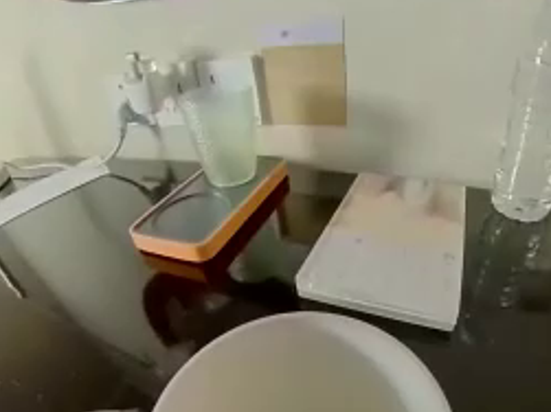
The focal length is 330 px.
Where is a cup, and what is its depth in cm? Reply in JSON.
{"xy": [218, 117], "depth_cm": 29.6}
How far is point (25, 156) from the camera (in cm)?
65.1
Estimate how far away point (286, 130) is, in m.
0.40
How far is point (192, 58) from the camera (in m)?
0.38
